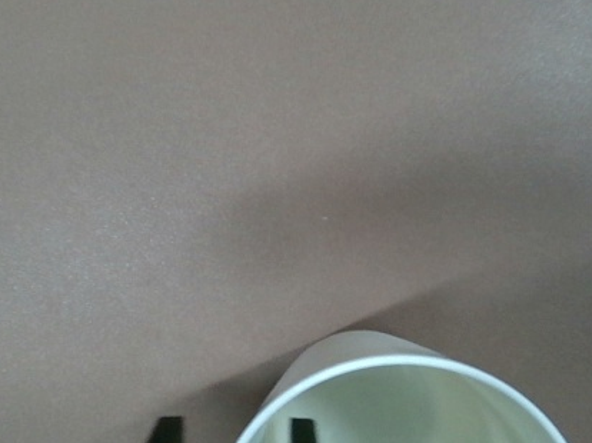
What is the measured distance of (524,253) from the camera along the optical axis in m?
0.19

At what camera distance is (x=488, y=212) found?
187mm

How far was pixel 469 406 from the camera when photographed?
17.4cm

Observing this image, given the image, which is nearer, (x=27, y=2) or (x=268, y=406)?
(x=268, y=406)

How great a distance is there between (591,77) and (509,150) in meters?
0.04

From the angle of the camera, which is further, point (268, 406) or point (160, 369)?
point (160, 369)

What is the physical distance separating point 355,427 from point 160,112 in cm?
12.7

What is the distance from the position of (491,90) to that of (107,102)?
128 millimetres

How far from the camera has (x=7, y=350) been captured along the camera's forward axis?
0.19 meters

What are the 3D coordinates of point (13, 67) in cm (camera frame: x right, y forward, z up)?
(-9.8, 19.0, 5.3)

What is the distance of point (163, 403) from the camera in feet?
0.62

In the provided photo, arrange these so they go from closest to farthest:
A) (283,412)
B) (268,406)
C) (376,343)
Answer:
(268,406)
(376,343)
(283,412)

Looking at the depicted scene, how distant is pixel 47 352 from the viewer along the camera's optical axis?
0.620 feet

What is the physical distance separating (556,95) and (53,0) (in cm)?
17.2

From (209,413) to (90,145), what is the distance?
0.334ft

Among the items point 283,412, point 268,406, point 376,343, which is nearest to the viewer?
point 268,406

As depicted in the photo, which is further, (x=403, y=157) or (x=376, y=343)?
(x=403, y=157)

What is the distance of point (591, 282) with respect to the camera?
18.6 cm

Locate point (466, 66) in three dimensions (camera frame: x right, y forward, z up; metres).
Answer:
(0.056, 0.188, 0.051)

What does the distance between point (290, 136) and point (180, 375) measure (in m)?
0.09

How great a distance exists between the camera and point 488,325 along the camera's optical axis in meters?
0.19

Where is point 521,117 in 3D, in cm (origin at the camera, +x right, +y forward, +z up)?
(7.4, 18.7, 3.4)

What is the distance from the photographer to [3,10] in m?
0.19
